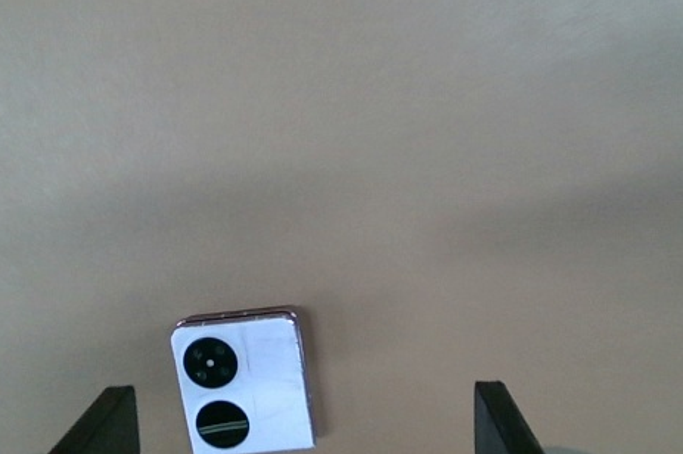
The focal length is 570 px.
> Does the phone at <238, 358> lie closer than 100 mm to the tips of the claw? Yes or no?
no
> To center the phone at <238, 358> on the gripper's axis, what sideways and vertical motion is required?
48 mm to the left, 58 mm down
